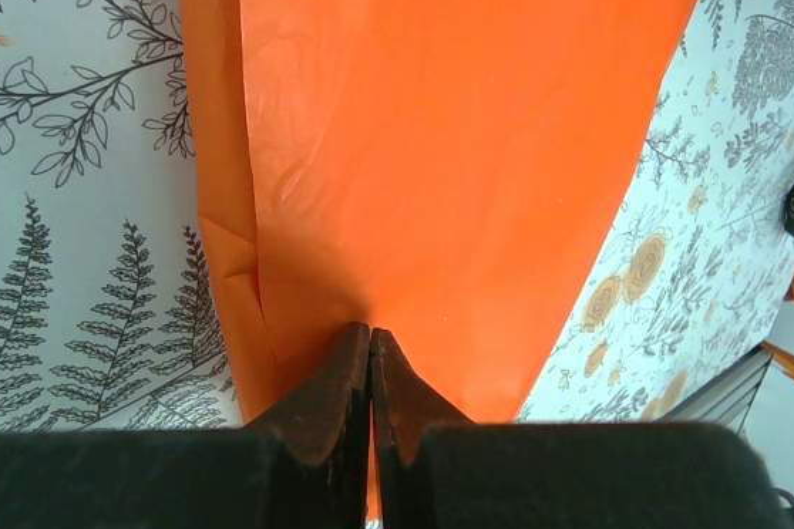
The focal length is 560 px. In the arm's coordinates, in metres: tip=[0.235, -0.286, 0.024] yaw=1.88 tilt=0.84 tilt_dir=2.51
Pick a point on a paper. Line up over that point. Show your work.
Paper: at (454, 137)
Spot straight below the gripper: (356, 329)
Offset right in the image ≈ 0.036 m
Offset up in the image ≈ 0.047 m
Image right, in the arm's axes = (cos(yaw), sin(yaw)) = (cos(1.88), sin(1.88)) = (-0.304, 0.953)
Image up, in the arm's axes = (-sin(yaw), cos(yaw)) = (-0.953, -0.304)
Move = offset right · image right + offset up · image up = 0.036 · (-0.304, 0.953) + 0.047 · (-0.953, -0.304) = (-0.056, 0.020) m
Target = tip + move = (0.235, -0.286) + (-0.056, 0.020) = (0.179, -0.266) m
Length of the move = √((-0.056)² + 0.020²) = 0.059 m
Lined up before the move (within 0.02 m)? 0.059 ≥ 0.02, so no
